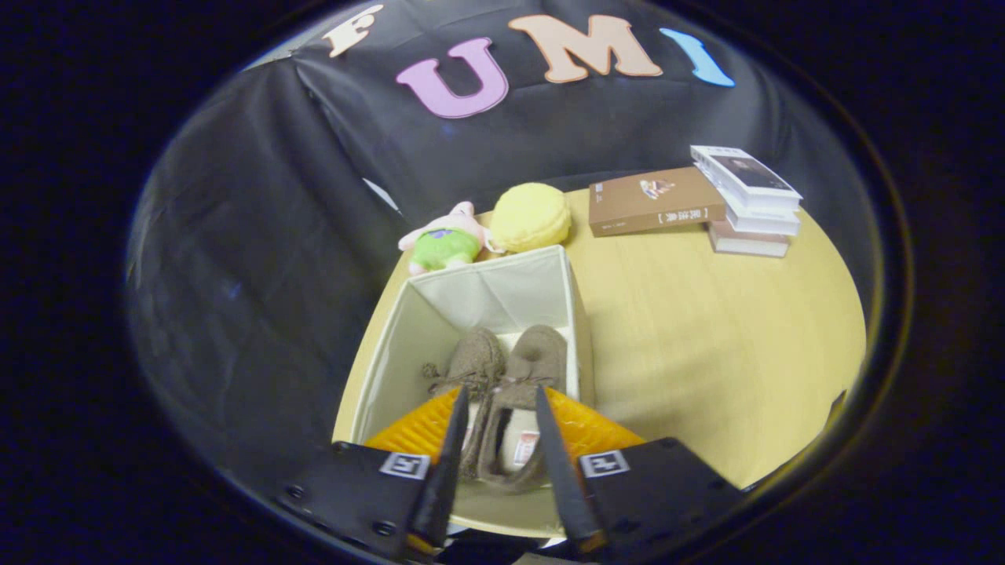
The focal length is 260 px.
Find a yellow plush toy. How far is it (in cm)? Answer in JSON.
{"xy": [531, 216], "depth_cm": 44.3}
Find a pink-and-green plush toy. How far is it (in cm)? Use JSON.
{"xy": [448, 242], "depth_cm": 48.7}
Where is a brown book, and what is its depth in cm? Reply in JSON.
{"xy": [661, 198], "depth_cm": 40.2}
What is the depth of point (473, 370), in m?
0.290
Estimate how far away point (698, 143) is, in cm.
49.2
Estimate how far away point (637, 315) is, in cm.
35.5
